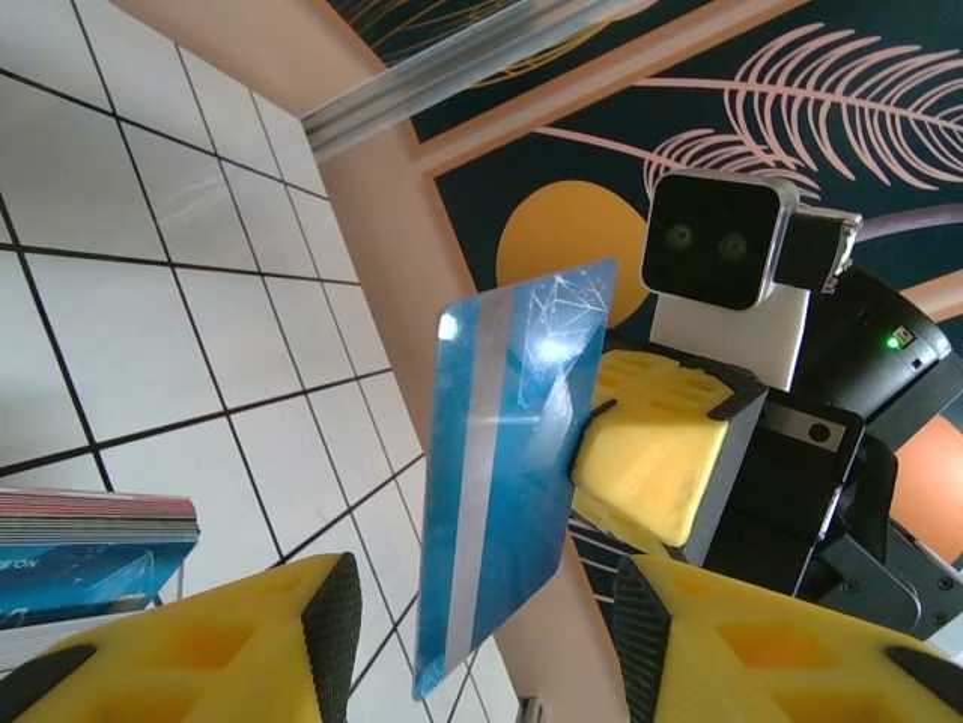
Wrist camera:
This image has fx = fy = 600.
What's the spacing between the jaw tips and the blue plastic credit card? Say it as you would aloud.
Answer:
Four centimetres.
